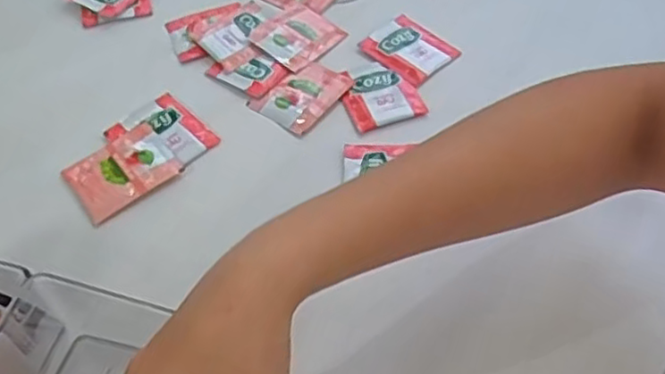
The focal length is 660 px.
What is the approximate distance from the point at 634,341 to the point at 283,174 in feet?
0.918

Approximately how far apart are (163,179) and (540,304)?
29.7 cm

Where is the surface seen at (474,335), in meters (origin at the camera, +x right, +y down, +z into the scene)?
(0.094, 0.097, 0.442)

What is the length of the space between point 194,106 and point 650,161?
378 mm

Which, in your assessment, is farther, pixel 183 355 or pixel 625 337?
pixel 625 337

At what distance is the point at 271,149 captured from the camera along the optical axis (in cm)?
54.6

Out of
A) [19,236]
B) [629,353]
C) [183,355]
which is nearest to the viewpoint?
[183,355]

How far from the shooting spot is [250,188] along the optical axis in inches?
20.51

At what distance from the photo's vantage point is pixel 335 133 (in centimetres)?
54.8

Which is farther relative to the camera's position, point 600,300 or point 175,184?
point 175,184

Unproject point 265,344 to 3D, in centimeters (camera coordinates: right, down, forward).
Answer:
(-2.9, 6.9, 30.4)

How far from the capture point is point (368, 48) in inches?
23.89

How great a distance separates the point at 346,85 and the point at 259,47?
0.304ft

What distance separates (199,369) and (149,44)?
0.406 m

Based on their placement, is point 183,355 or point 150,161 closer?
point 183,355

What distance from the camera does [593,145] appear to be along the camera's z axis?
0.360 metres

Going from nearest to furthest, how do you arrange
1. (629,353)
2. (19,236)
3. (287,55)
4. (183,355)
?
(183,355), (629,353), (19,236), (287,55)

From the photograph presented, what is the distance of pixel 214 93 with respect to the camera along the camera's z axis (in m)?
0.589

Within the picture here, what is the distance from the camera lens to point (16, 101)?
0.594 metres

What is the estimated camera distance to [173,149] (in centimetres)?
54.5

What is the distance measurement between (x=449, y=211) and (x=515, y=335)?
0.142m

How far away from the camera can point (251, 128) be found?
0.560 meters

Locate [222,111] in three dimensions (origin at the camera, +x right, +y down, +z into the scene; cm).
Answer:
(-9.5, -6.7, 57.5)
